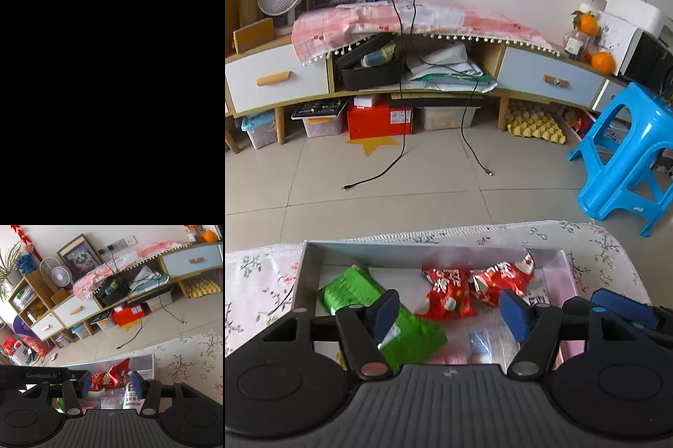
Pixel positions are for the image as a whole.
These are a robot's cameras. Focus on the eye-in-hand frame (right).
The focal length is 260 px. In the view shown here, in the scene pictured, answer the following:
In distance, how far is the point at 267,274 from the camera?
0.685 ft

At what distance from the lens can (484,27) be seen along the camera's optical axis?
615 mm

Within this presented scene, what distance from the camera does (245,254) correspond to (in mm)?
214

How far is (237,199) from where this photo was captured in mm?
621

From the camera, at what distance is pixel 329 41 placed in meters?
0.520

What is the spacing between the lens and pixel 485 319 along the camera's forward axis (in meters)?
0.208

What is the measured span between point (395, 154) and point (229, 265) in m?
0.672

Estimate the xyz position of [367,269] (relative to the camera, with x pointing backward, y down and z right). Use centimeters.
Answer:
(-23.2, 4.2, -7.7)

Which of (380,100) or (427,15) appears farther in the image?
(380,100)

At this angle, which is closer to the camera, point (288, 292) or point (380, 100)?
point (288, 292)

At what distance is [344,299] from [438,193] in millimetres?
587

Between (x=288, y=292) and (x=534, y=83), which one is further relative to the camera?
(x=534, y=83)

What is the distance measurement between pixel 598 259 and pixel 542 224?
0.091 meters

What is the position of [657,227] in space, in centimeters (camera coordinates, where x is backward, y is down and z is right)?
(-85.0, 0.6, 91.2)

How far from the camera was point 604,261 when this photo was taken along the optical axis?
0.969ft

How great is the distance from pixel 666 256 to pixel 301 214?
51.98 inches

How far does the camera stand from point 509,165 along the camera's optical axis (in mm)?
867
